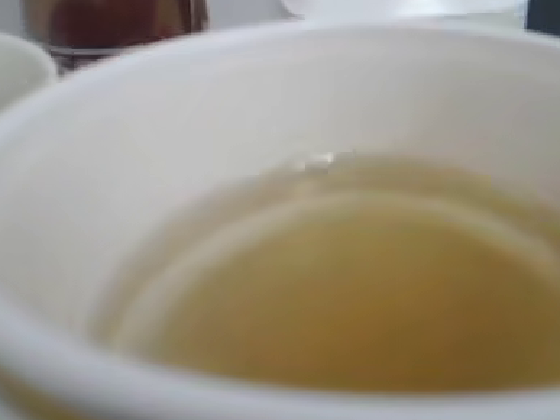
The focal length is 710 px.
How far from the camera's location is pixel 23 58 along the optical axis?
163mm

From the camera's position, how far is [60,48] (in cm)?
22.2

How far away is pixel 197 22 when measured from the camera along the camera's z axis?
0.752 feet

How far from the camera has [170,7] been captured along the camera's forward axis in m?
0.221

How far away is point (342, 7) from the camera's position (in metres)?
0.151

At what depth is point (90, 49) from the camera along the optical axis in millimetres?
219

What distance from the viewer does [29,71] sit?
160mm
